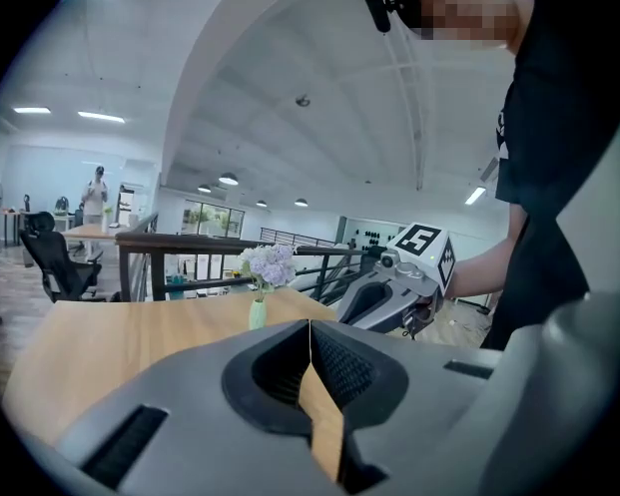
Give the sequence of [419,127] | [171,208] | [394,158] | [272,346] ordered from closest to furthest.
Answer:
[272,346] < [419,127] < [394,158] < [171,208]

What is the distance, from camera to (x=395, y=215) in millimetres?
5050

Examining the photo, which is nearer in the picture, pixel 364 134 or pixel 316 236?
pixel 364 134

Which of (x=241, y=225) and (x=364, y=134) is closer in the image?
(x=364, y=134)

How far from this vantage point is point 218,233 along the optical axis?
584.6cm

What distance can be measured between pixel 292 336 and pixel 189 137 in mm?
5437

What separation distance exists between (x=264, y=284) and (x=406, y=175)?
5127 mm

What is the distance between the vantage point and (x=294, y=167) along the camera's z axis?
4.69m

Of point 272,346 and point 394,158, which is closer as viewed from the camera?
point 272,346

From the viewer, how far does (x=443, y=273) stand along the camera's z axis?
0.15m

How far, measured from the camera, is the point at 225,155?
13.085 ft

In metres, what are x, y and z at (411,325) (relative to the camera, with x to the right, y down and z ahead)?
(0.146, 0.112, 0.179)

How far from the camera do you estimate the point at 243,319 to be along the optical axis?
531mm

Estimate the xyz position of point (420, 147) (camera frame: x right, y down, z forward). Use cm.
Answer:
(230.4, -209.0, 236.8)

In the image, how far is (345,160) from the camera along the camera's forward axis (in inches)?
154.62

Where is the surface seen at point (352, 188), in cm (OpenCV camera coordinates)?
(165.3, -230.8, 546.5)

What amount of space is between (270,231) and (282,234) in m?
0.55

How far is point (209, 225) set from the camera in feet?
18.67

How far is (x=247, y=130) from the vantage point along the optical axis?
9.879 feet

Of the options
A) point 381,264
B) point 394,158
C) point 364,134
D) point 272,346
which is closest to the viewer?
point 272,346

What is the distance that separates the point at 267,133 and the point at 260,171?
6.650ft

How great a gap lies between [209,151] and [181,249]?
510.6cm

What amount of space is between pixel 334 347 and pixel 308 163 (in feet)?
16.69
